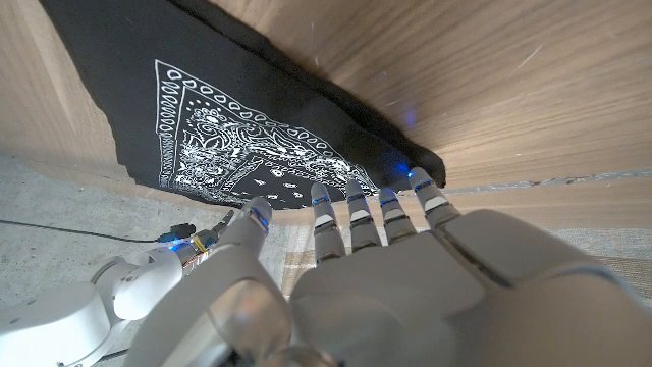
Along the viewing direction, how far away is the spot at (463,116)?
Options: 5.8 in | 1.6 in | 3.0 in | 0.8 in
5.8 in
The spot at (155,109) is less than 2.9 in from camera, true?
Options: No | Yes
No
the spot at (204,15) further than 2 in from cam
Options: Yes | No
Yes
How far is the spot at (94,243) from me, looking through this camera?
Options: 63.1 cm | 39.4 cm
63.1 cm
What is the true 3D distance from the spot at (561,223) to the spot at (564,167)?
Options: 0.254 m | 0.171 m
0.254 m
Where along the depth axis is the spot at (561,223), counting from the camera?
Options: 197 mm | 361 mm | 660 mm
361 mm
